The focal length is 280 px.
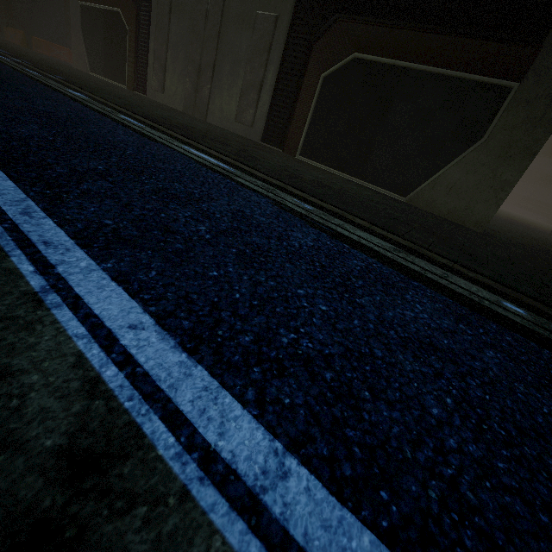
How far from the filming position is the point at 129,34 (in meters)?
13.6

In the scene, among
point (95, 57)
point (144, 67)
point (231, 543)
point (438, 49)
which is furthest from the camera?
point (95, 57)

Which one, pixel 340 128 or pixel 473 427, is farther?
pixel 340 128

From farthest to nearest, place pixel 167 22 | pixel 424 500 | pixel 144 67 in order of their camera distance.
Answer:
1. pixel 144 67
2. pixel 167 22
3. pixel 424 500

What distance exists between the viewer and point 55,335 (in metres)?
1.10

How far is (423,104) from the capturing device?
7.50 m

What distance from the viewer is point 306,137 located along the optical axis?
31.6 ft

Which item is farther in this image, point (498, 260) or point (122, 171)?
point (498, 260)

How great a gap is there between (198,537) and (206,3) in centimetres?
1499

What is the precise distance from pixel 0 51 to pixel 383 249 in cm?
1761

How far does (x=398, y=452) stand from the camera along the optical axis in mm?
1108

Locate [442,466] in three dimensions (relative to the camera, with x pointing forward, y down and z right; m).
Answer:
(1.11, 0.77, 0.67)

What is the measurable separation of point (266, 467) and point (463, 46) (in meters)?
9.70

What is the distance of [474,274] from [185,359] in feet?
13.0

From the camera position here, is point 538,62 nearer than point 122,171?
No

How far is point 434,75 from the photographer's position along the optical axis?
7230 mm

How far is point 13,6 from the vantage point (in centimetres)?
1992

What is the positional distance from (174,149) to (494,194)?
7.70 metres

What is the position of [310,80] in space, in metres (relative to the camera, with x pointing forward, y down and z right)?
(9.06, -6.41, 1.12)

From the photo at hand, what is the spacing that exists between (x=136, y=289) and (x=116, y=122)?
5.75 metres

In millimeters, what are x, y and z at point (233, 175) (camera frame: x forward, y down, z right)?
(4574, -1665, -708)

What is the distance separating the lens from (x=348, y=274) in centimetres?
248

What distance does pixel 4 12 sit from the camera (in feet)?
65.5
